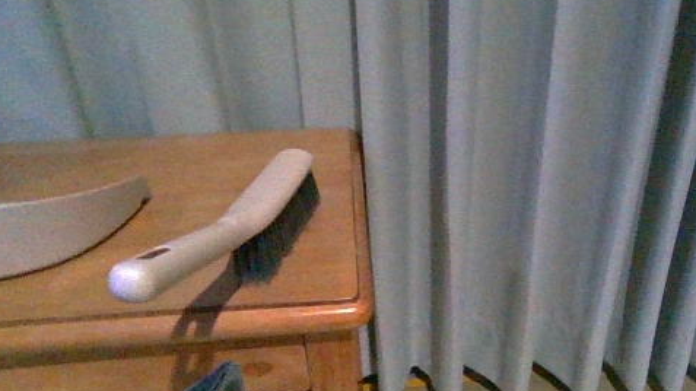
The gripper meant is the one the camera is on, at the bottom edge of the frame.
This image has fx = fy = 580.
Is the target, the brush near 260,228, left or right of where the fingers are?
left
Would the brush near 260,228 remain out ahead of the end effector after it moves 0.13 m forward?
Yes.
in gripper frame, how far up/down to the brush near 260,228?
0.131 m down.
